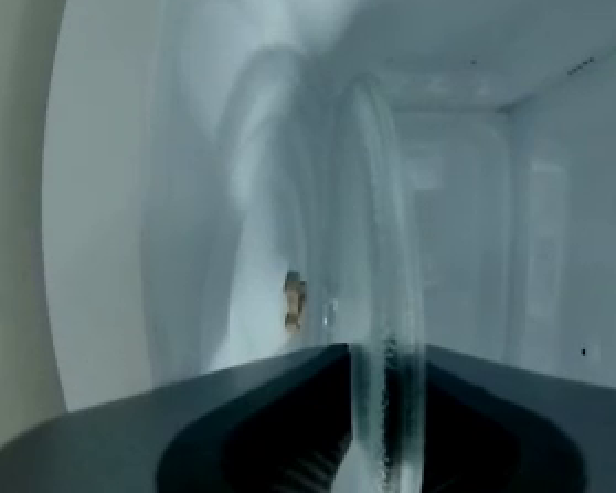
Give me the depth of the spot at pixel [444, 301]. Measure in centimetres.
29.0cm
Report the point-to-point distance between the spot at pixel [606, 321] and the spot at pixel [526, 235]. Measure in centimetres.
10.6cm
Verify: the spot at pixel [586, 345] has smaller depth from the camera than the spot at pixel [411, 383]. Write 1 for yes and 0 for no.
0
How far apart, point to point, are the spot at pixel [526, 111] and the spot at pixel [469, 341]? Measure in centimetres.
21.4cm
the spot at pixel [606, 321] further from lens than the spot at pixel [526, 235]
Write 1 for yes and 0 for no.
0
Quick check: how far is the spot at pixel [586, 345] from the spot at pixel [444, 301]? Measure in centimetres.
12.8cm
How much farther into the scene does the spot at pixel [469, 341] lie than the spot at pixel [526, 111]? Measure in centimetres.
7.2cm
